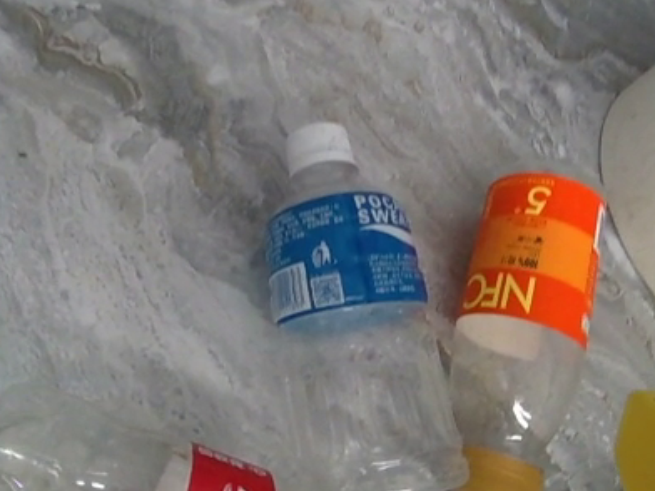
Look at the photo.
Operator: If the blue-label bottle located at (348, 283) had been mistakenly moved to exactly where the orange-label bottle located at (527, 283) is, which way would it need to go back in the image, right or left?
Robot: left
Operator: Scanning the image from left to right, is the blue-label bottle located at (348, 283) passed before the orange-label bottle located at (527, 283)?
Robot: yes
